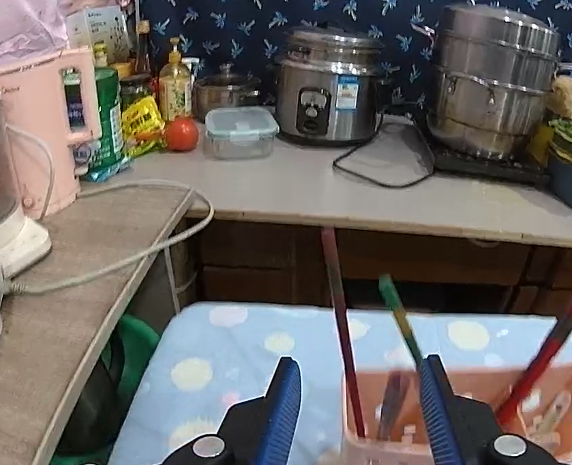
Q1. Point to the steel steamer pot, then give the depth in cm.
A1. (x=493, y=81), 71.3 cm

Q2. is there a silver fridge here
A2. Nope.

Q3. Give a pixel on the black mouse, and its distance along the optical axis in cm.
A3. Not in view.

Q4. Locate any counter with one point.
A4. (x=329, y=196)

